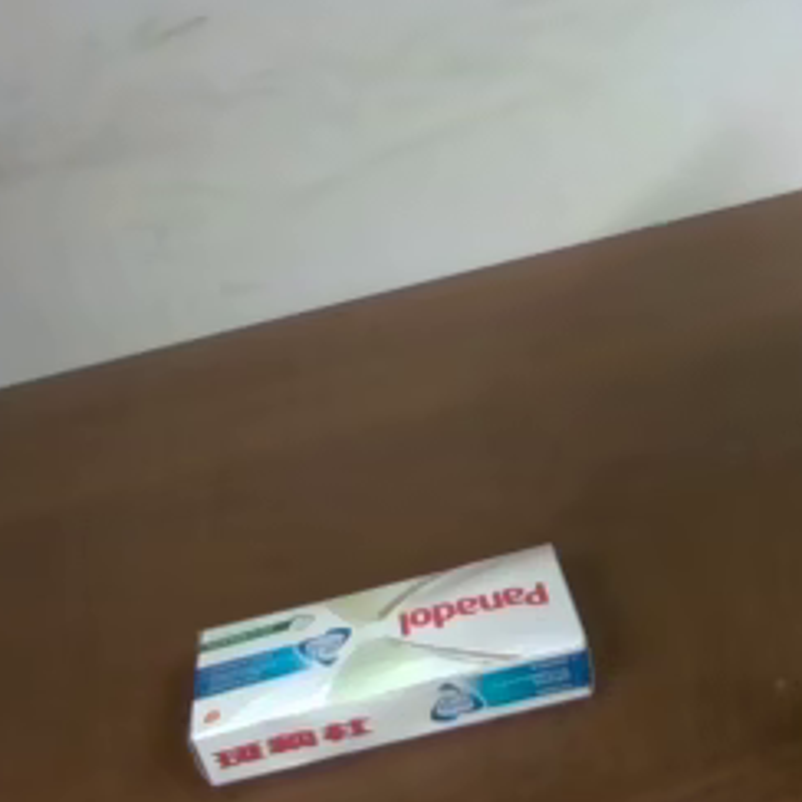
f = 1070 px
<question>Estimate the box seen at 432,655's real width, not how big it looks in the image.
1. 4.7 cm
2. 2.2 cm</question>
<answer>1</answer>
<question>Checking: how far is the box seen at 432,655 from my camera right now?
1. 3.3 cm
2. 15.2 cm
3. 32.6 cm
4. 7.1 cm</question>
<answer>3</answer>
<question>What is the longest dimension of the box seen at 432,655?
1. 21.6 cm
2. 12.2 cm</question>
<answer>2</answer>
